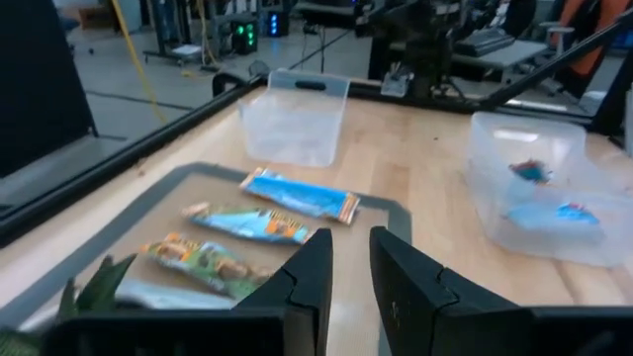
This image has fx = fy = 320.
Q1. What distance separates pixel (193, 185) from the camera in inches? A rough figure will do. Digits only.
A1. 15

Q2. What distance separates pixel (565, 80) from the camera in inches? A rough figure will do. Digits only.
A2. 151

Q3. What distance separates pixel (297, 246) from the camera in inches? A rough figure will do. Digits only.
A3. 12

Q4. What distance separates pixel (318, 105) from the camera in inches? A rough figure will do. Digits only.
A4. 23

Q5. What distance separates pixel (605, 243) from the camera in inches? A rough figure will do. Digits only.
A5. 12

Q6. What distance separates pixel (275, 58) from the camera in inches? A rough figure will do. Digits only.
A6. 175

